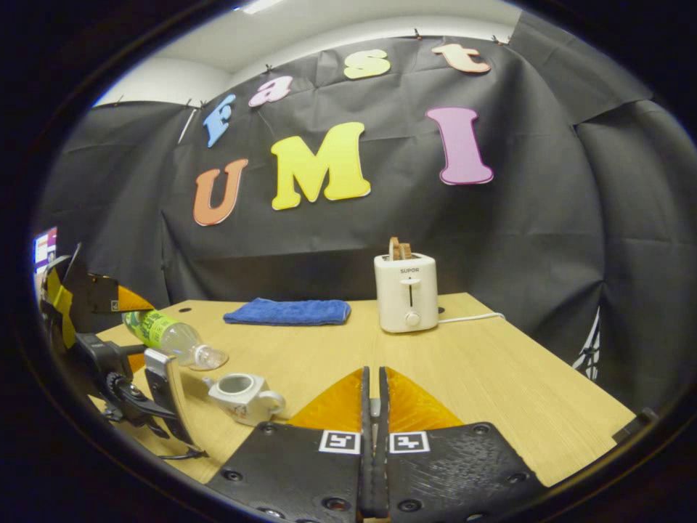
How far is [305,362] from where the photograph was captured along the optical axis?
0.36 meters

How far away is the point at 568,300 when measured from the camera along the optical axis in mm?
447

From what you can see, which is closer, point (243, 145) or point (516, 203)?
point (516, 203)

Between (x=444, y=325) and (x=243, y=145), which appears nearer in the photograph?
(x=444, y=325)

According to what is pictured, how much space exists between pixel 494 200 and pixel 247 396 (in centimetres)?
72.8

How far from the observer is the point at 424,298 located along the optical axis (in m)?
0.43

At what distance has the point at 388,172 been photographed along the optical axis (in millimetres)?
653

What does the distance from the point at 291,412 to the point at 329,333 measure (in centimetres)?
28.0

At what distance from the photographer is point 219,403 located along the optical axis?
0.562 ft

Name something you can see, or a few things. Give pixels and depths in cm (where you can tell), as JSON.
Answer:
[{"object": "teapot", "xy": [242, 396], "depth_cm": 17.9}, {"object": "bottle", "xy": [174, 337]}]

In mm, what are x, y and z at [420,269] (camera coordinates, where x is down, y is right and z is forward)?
(18, 137, 429)

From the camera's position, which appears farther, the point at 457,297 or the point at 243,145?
the point at 243,145

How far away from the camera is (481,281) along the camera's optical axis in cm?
61.9

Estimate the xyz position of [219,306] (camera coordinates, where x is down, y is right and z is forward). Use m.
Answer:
(0.187, -0.494, 0.768)

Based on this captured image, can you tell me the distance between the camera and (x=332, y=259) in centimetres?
72.7

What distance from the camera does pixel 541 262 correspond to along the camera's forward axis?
50.5 centimetres

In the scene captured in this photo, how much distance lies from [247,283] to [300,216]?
1.153 ft

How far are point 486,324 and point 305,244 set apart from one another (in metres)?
0.59
